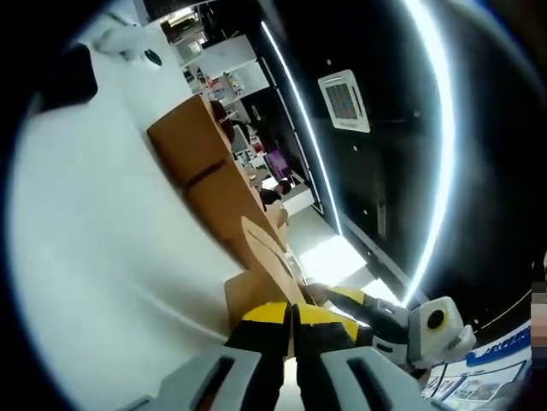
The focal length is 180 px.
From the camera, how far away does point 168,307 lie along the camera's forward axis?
92mm

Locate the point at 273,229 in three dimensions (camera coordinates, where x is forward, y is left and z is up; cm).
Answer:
(29.9, 2.2, -1.4)

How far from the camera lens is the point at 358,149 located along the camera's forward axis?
286.1 centimetres

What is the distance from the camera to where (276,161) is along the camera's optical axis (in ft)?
10.828

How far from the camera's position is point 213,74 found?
2467 mm

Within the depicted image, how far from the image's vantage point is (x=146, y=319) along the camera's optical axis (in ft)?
0.221

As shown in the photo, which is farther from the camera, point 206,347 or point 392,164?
point 392,164

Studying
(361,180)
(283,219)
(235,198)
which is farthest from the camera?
(361,180)

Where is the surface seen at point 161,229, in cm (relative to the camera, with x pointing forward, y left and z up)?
(13.0, 11.1, -0.8)

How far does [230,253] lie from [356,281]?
4864 millimetres

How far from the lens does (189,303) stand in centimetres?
11.7

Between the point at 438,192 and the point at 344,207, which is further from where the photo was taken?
the point at 344,207

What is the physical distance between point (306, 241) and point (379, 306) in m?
5.168

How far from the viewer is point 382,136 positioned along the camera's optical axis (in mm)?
2126

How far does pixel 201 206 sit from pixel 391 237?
3848mm

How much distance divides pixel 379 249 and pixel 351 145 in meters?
2.586

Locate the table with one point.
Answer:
(94, 257)

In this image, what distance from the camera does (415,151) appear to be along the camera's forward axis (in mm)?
1717
